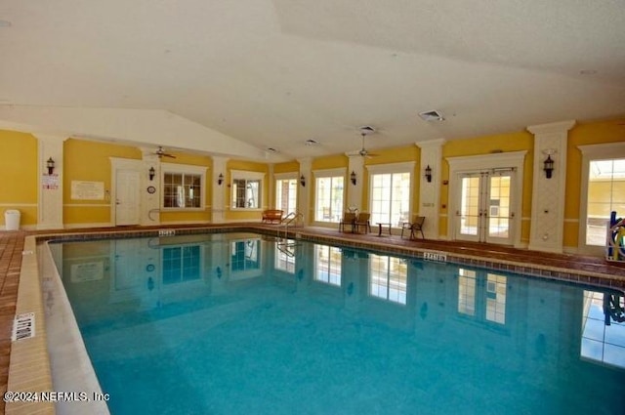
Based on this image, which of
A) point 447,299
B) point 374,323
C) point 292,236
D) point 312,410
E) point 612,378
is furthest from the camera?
point 292,236

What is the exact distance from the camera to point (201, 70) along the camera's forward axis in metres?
6.25

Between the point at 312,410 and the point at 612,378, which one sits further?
the point at 612,378

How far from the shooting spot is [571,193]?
675cm

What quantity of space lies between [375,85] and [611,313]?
16.1 feet

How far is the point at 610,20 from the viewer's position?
3496 mm

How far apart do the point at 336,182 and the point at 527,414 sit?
9.65 m

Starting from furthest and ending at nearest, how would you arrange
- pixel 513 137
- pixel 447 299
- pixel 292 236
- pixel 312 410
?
pixel 292 236
pixel 513 137
pixel 447 299
pixel 312 410

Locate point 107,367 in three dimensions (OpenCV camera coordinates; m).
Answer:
(-1.56, 1.22, 2.43)

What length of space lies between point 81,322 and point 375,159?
28.4 feet

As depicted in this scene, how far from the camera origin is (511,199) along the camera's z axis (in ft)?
24.8

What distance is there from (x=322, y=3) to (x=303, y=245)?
18.6ft

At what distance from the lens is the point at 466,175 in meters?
8.27

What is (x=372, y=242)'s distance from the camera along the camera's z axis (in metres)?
7.70

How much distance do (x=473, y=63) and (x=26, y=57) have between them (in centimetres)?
680

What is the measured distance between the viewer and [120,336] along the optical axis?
2957 mm

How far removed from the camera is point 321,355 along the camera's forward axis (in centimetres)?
271

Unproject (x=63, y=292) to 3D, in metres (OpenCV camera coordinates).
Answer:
(-2.87, 0.98, 3.68)

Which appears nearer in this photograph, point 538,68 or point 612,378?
point 612,378

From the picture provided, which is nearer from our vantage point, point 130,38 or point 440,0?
point 440,0

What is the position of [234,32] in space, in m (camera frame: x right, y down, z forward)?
(-1.19, -2.67, 4.87)

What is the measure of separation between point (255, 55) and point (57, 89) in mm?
4278

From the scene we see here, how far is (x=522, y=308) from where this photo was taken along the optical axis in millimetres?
3953
